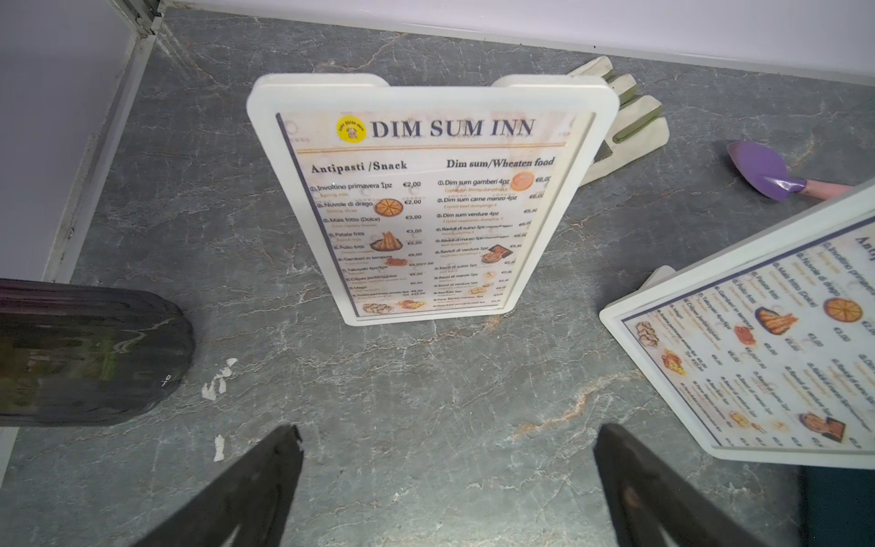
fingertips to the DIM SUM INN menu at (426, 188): 4.8 inches
